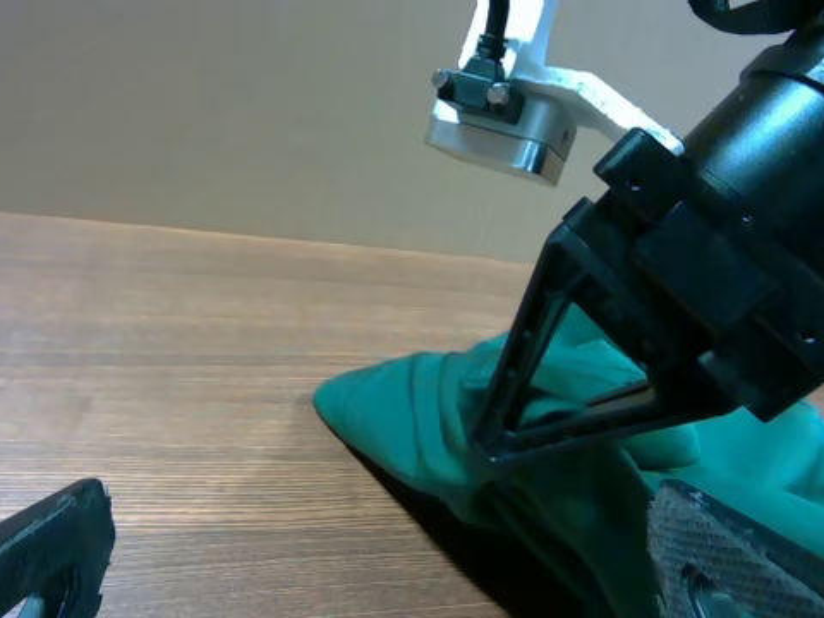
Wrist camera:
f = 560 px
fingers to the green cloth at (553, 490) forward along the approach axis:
10.0 cm
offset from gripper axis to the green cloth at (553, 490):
Right: 6.9 cm; down: 9.2 cm
